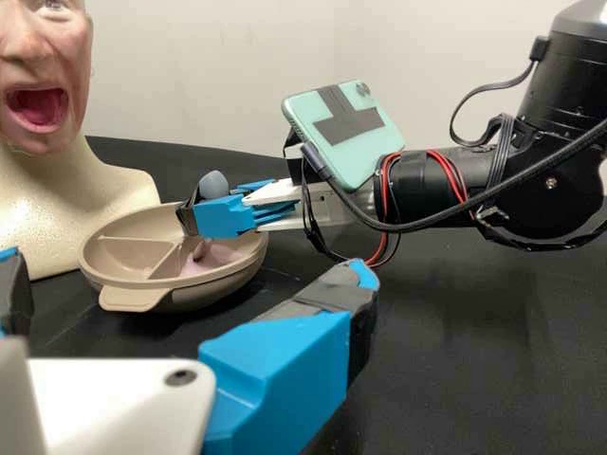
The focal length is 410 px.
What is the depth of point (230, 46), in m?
0.74
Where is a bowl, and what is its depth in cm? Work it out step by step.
Position in the image: (105, 277)
Endpoints: (80, 257), (264, 257)
Span in pixels = 264 − 80 = 184 px
Actual span ≈ 15.9 cm
Depth = focal length × actual span / span in pixels = 410 × 15.9 / 184 = 35.4 cm
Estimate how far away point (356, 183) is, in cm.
28.3
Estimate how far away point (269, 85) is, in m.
0.74
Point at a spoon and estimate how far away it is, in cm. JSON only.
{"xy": [211, 183], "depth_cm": 36.6}
